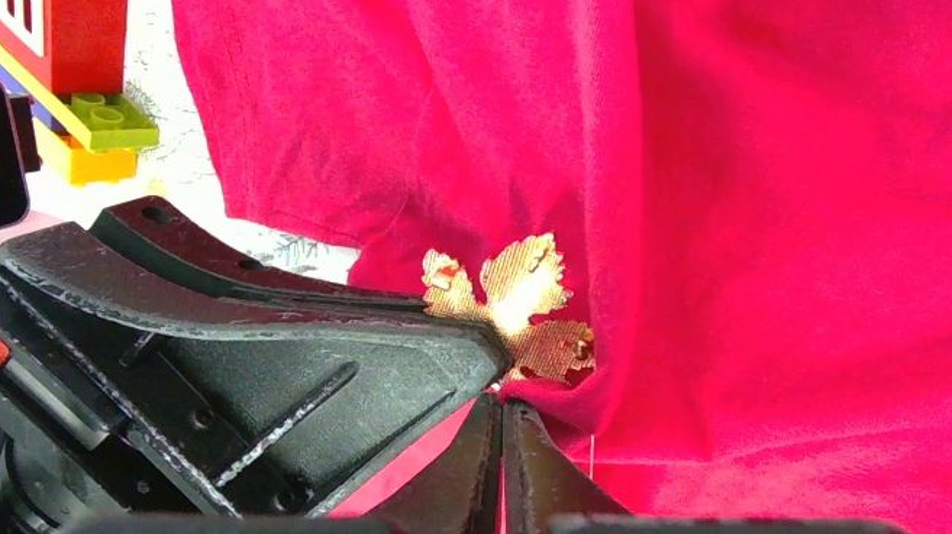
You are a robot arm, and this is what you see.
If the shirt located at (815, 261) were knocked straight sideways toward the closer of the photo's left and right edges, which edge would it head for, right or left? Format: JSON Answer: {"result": "right"}
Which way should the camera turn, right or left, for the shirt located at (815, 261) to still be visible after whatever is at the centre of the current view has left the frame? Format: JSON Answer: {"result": "right"}
